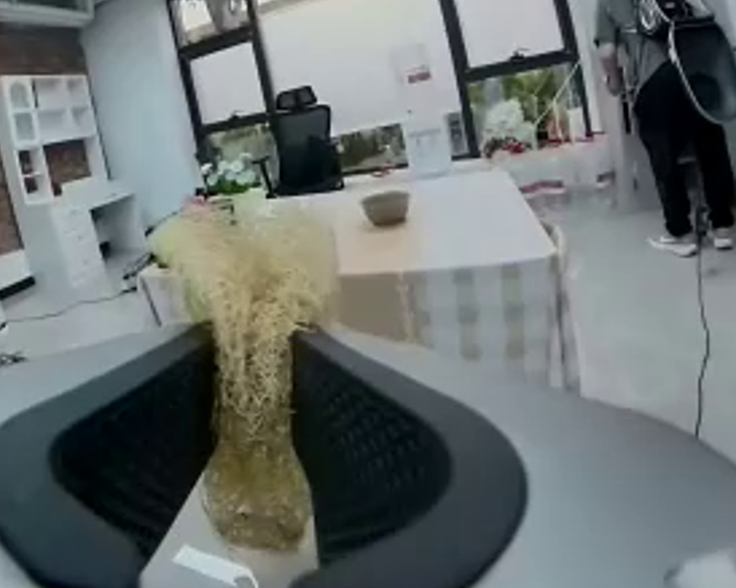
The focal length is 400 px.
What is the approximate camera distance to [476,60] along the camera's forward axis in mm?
2921

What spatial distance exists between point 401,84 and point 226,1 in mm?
2019

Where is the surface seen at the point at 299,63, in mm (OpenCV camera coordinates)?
(-548, -2012, 3159)

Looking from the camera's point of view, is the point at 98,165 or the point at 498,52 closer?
the point at 498,52

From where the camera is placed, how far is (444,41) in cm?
287.9

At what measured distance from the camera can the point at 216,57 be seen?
3.253 meters

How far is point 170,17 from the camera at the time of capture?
301.6 centimetres

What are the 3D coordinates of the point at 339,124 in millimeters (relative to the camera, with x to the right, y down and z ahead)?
(-209, -1456, 3365)

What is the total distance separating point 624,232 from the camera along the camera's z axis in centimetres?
243.3

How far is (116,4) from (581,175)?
456.3 centimetres

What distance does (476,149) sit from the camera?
3215mm

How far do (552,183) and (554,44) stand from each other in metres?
1.132

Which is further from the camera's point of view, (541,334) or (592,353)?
(592,353)

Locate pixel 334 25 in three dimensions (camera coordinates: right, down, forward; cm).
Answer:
(-19.8, -224.9, 295.4)

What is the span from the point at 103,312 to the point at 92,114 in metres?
2.334

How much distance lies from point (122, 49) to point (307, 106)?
2224 millimetres

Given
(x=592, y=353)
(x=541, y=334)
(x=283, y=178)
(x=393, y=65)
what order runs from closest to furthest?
(x=541, y=334) → (x=592, y=353) → (x=393, y=65) → (x=283, y=178)

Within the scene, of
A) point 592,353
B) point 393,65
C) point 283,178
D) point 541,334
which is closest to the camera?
point 541,334

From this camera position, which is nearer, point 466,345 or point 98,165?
point 466,345

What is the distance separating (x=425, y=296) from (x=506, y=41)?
3055 millimetres

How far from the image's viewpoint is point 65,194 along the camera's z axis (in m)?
3.077

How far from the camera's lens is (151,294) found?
0.835m

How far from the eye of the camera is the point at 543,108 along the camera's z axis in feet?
9.855
